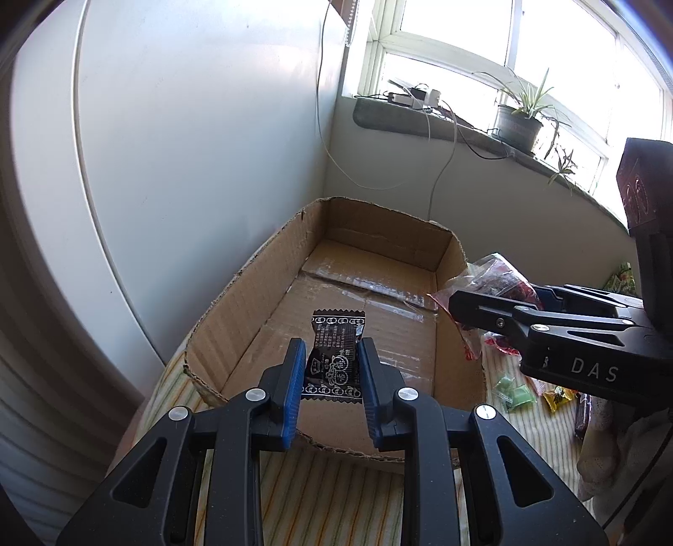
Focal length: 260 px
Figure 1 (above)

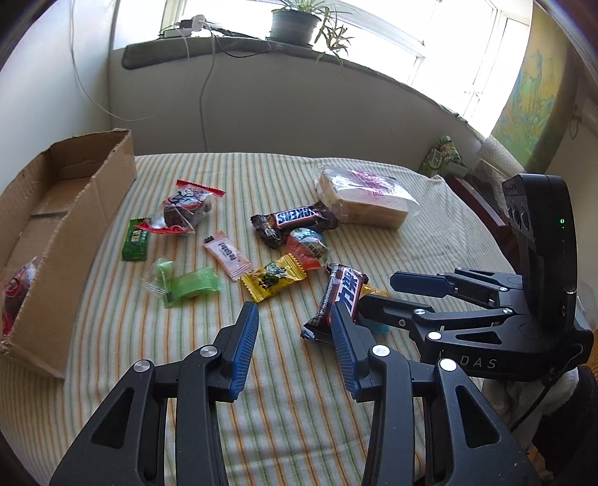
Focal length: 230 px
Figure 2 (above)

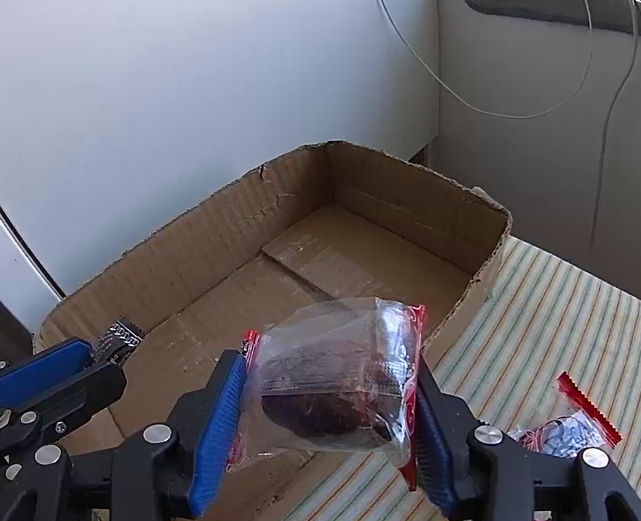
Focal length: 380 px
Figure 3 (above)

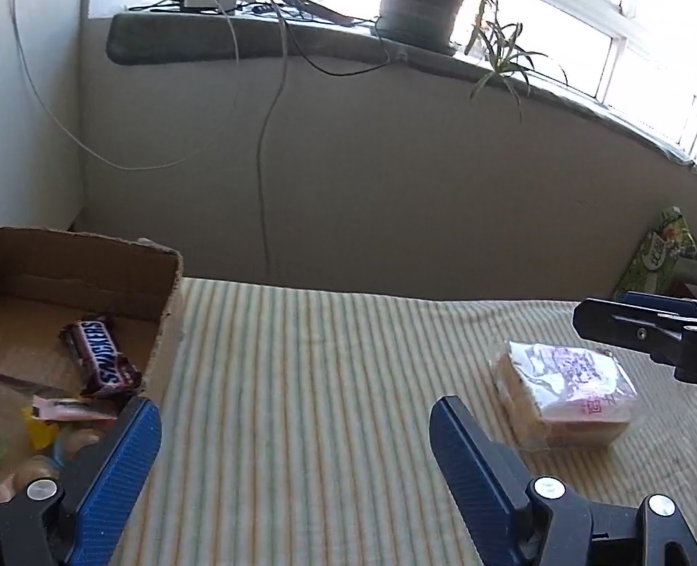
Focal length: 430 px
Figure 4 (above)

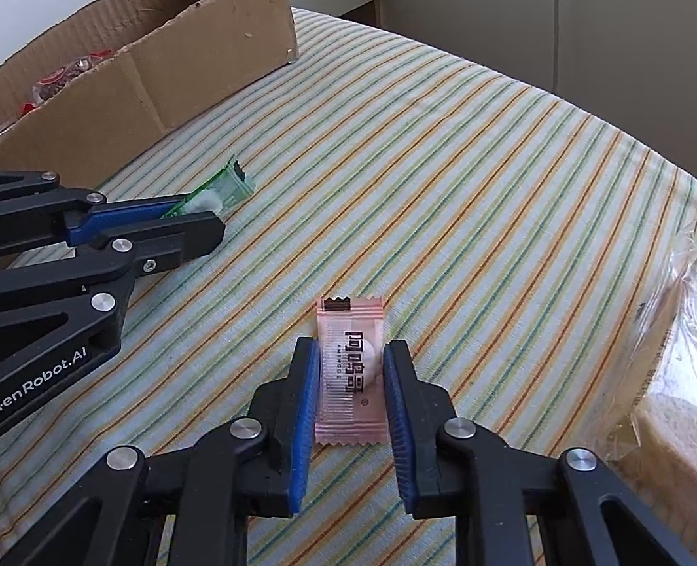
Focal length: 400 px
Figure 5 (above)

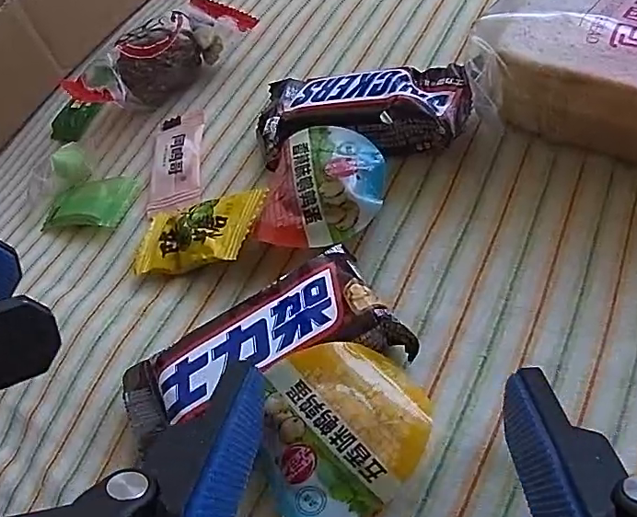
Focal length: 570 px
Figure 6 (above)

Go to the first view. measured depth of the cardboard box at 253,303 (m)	0.19
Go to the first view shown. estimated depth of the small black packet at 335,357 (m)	0.11
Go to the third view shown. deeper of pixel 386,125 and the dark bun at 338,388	pixel 386,125
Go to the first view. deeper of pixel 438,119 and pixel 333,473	pixel 438,119
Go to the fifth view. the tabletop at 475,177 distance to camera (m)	0.16
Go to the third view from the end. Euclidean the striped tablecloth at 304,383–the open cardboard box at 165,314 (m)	0.11
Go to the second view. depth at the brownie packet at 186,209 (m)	0.17
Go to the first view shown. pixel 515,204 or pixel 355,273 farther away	pixel 515,204
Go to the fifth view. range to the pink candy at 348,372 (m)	0.12
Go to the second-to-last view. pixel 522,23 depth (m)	0.43
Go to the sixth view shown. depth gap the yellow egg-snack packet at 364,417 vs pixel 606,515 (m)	0.05
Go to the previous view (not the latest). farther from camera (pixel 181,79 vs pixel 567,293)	pixel 181,79
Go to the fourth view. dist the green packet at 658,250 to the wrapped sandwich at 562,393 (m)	0.81
